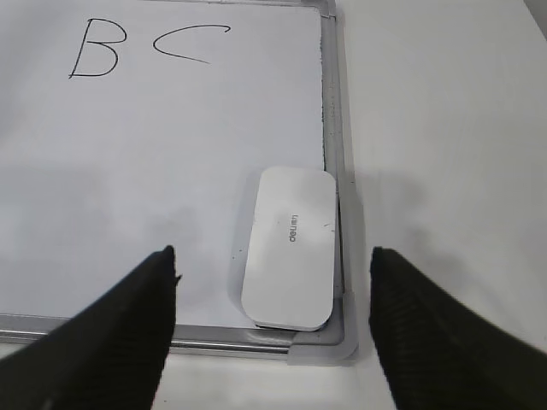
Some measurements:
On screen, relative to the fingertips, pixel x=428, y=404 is lower.
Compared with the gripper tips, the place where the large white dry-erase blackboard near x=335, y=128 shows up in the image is higher.
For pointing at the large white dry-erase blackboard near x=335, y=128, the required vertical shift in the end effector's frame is down.
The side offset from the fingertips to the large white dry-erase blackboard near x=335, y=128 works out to 70 mm right.
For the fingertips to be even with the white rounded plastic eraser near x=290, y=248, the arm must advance 153 mm.
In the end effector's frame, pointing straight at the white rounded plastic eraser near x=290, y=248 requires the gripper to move down.
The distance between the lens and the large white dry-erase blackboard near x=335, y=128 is 419 mm.
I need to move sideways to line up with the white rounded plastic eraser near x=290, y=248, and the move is 16 mm right.
